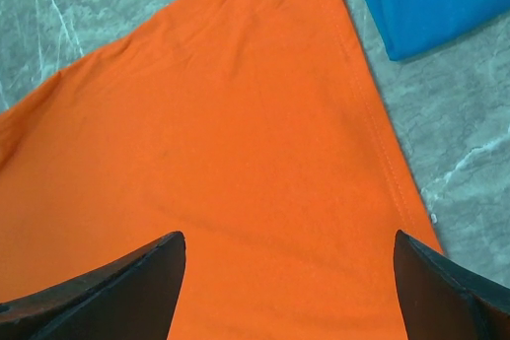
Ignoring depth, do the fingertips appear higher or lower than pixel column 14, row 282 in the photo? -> The fingertips are higher in the photo.
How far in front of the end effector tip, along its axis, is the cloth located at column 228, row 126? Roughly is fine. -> Something like 17 cm.
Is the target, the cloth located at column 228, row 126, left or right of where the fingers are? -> I'd say left.
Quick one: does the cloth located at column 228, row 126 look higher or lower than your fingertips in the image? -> In the image, the cloth located at column 228, row 126 appears higher than the fingertips.
